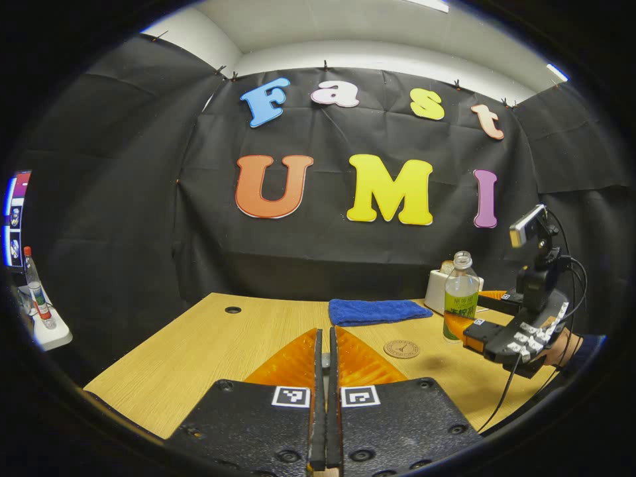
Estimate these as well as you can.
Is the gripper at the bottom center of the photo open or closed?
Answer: The gripper is closed or very nearly closed.
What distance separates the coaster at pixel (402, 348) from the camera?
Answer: 39.5 centimetres.
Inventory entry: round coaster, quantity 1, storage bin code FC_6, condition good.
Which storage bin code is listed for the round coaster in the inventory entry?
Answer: The listed storage bin code is FC_6.
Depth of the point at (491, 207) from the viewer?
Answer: 67.3 centimetres.
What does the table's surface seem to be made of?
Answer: Wood or wood-look laminate
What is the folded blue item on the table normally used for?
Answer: It is normally used for wiping or drying things.
